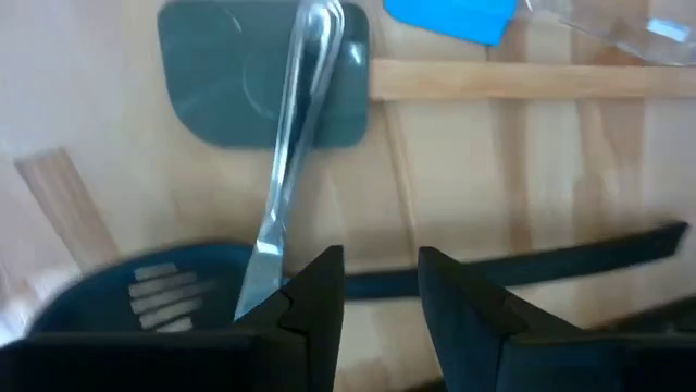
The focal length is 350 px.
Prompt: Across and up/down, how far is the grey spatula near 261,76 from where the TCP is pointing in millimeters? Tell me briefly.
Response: About 49 millimetres left and 53 millimetres up.

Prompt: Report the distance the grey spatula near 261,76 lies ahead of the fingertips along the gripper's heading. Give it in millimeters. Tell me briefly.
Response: About 64 millimetres, forward only.

